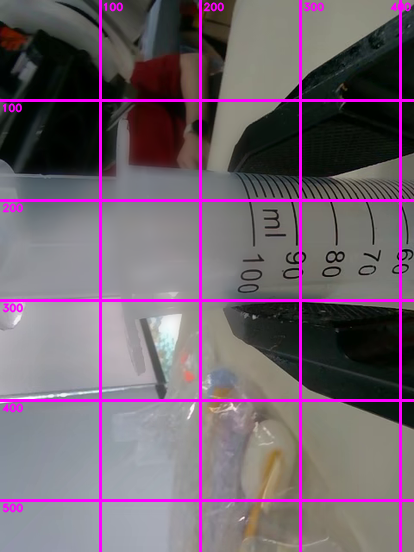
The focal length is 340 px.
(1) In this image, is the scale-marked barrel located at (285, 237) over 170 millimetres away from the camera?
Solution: No.
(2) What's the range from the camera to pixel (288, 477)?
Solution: Roughly 284 millimetres.
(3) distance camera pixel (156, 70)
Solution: Close to 887 millimetres.
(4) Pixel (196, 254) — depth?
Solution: I'd estimate 75 millimetres.
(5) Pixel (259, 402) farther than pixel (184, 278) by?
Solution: Around 277 millimetres deeper.
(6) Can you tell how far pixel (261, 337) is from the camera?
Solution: It's roughly 74 millimetres from the lens.
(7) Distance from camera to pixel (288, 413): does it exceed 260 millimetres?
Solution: Yes.
